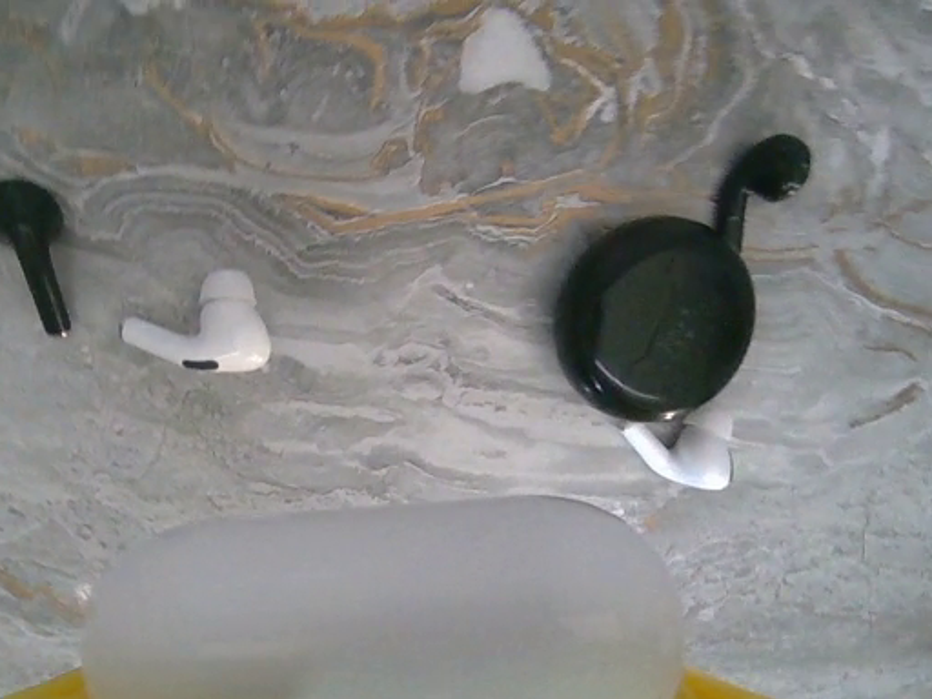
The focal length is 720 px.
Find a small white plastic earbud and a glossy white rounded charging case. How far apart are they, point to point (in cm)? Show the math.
Small white plastic earbud: at (232, 344), depth ≈ 15.7 cm
Glossy white rounded charging case: at (426, 674), depth ≈ 6.4 cm
Gap in the image plane ≈ 5.4 cm
Depth gap = 15.7 - 6.4 = 9.3 cm
Total distance = sqrt(gap in the image plane^2 + depth gap^2) = sqrt(5.4^2 + 9.3^2) = 10.8 cm
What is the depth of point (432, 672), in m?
0.064
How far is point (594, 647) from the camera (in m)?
0.064
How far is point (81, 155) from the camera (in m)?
0.154
